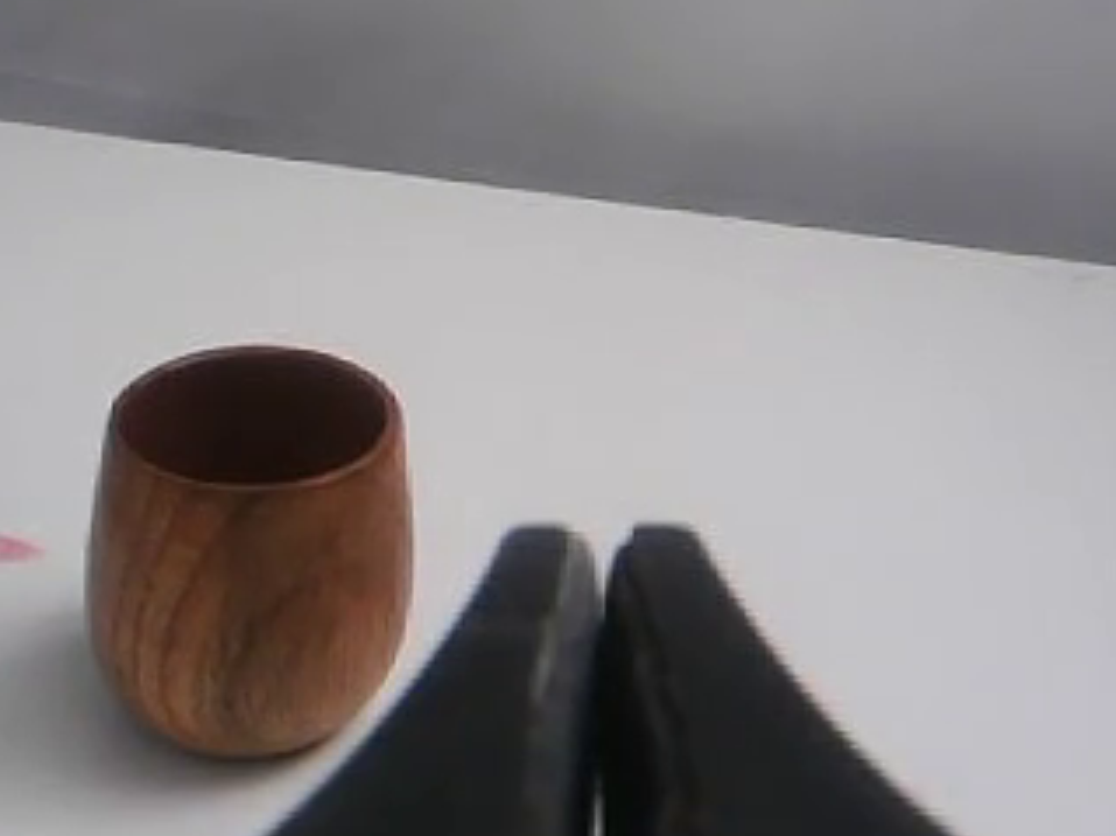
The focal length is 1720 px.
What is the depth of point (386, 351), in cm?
59.1
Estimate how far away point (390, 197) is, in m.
0.709
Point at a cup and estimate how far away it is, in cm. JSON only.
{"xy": [243, 550], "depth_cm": 36.2}
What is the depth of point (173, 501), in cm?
36.0
